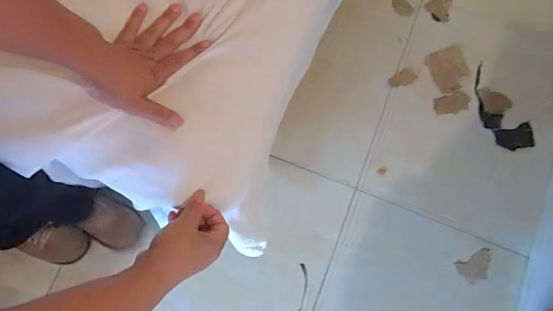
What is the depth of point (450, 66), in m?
1.012
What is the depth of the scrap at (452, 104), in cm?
100.2
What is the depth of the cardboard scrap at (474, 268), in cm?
92.8
